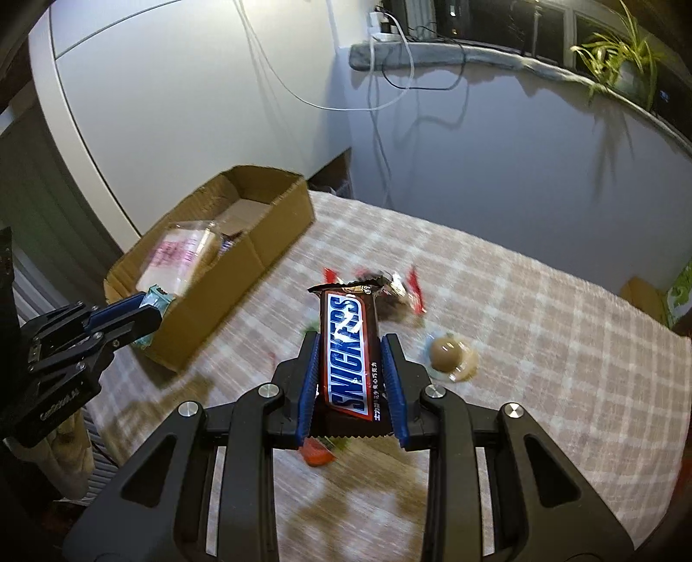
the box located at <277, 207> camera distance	10.3 inches
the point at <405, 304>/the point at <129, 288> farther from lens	the point at <129, 288>
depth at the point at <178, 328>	7.9 inches
